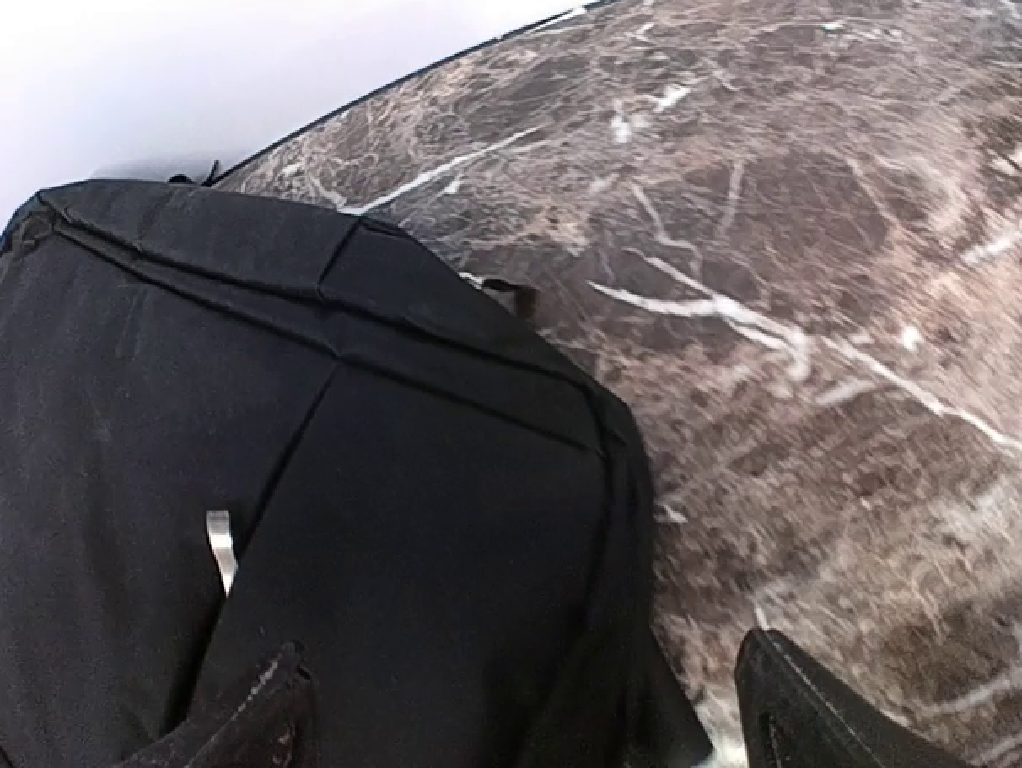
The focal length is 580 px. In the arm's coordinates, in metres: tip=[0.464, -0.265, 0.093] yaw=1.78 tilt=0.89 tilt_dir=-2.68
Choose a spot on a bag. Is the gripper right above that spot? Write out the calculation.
Bag: pixel (331, 465)
Where the gripper would land: (581, 655)
Gap right in the picture ≈ -0.071 m
Gap up in the picture ≈ 0.053 m
Picture right, in the arm's axes = (cos(yaw), sin(yaw)) = (cos(1.78), sin(1.78)) = (-0.208, 0.978)
Picture up, in the arm's axes = (-sin(yaw), cos(yaw)) = (-0.978, -0.208)
Move = gap right × picture right + gap up × picture up = -0.071 × (-0.208, 0.978) + 0.053 × (-0.978, -0.208) = (-0.037, -0.080) m
Goal = tip + move = (0.464, -0.265) + (-0.037, -0.080) = (0.427, -0.345) m
Length of the move = √((-0.037)² + (-0.080)²) = 0.088 m
Lined up (within 0.02 m)? 0.088 ≥ 0.02, so no
